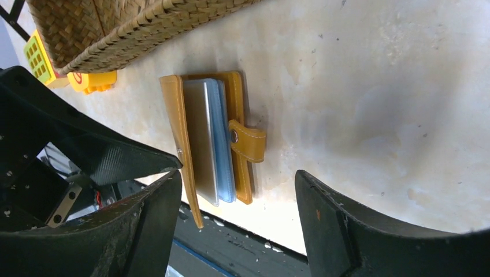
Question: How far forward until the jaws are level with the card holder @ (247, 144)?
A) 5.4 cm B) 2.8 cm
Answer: B

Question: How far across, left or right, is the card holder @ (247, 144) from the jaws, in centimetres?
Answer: Right: 0.6 cm.

